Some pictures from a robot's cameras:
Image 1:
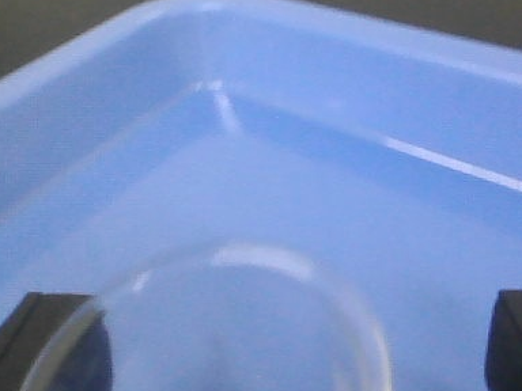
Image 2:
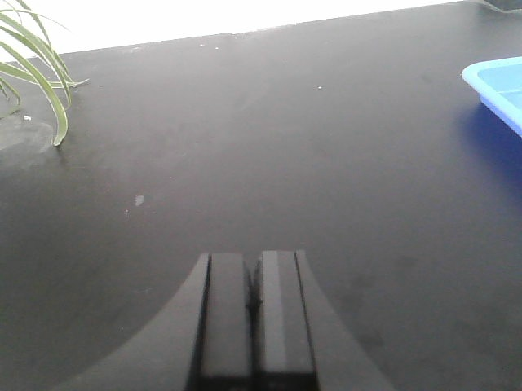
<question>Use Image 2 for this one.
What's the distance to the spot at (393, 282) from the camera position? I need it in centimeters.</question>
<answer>26.7</answer>
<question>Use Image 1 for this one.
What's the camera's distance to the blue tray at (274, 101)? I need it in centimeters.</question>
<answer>24.1</answer>
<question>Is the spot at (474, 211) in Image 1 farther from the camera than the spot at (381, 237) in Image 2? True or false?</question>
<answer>False.</answer>
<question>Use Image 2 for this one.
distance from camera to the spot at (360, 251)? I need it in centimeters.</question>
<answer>29.1</answer>
